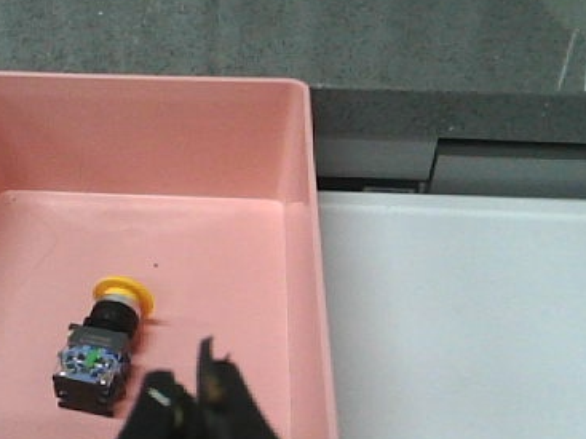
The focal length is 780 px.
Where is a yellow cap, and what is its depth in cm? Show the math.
Position in the image: (110, 286)
Edge pixels: (97, 282), (154, 303)
Size in the image = sqrt((154 - 97)^2 + (303 - 282)^2) = 61 px
Actual size: about 3.7 cm
Depth = focal length * actual size / size in the image = 780 * 3.7 / 61 = 47.3 cm
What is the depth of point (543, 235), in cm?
55.7
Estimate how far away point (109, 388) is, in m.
0.429
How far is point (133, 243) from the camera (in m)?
0.556
